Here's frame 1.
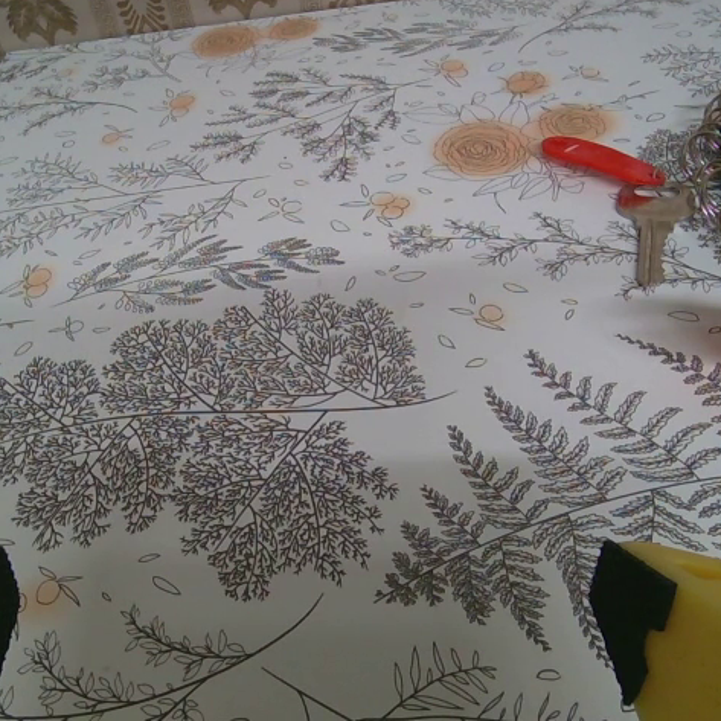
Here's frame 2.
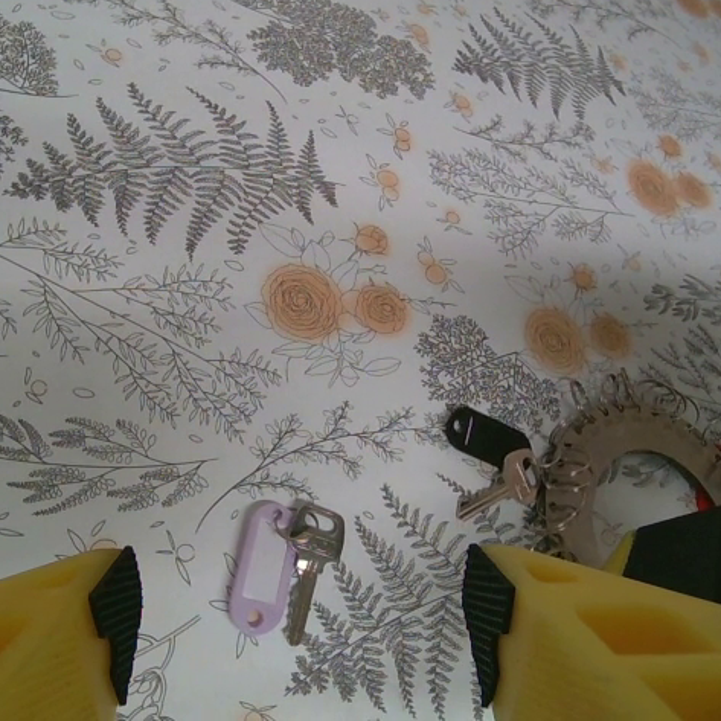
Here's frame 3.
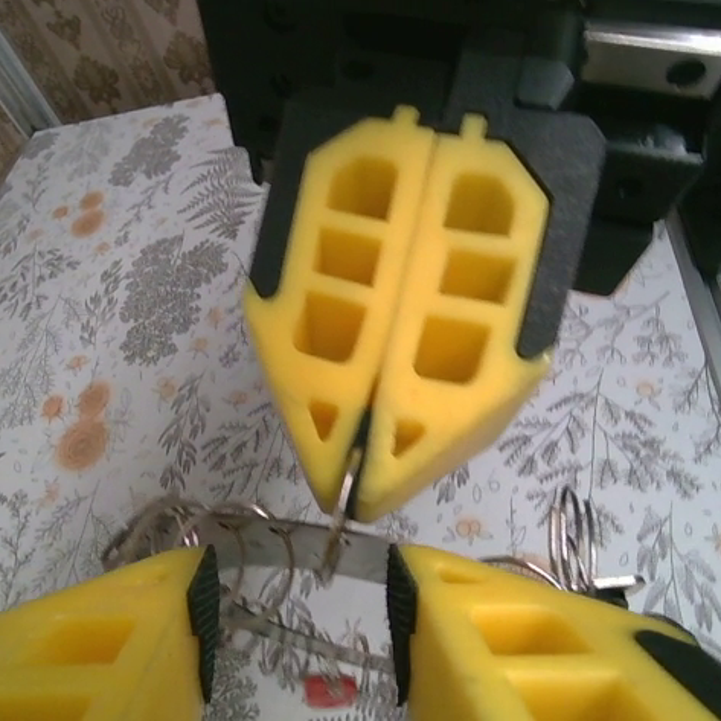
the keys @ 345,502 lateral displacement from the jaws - right by 7 mm
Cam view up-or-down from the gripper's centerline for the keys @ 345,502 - up
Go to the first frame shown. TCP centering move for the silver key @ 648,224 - right by 126 mm, up by 22 mm
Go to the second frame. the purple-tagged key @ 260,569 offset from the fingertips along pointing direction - 101 mm
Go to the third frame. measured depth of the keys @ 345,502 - 93 mm
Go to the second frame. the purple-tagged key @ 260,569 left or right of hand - left
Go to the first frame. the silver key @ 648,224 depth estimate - 212 mm
